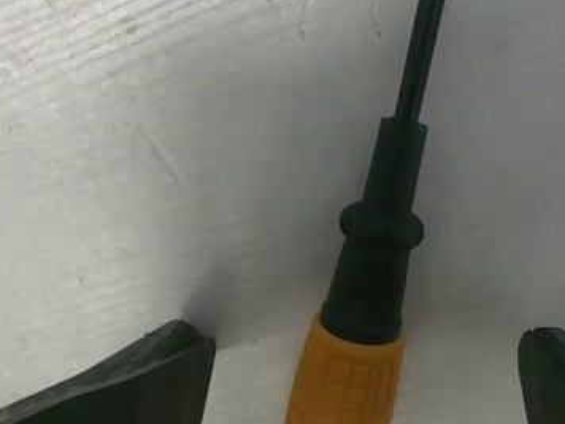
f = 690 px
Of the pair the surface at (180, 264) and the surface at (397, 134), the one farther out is the surface at (180, 264).
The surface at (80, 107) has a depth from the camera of 0.14 m.
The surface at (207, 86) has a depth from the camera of 0.13 m.
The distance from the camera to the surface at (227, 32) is 0.13 m.
